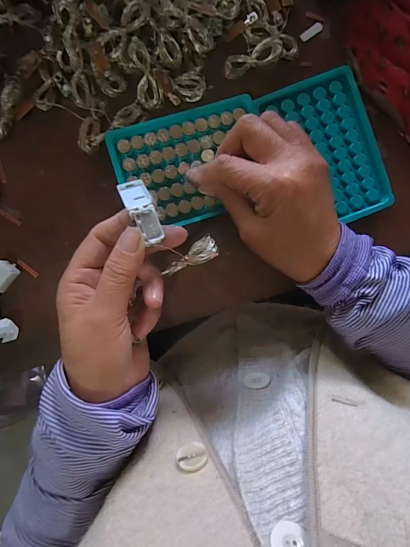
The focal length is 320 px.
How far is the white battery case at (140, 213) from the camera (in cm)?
22.9
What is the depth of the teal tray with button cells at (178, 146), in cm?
28.0
